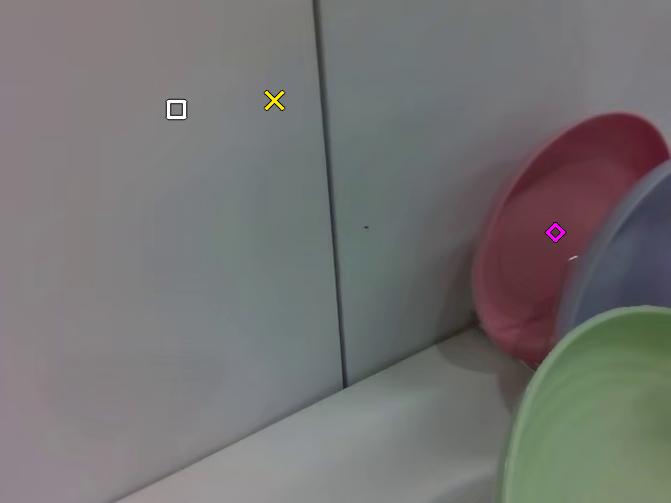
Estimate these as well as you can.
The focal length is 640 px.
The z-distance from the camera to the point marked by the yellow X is 0.360 m.
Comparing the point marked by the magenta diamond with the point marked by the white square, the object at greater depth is the point marked by the magenta diamond.
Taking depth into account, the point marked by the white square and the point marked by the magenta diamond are 0.304 m apart.
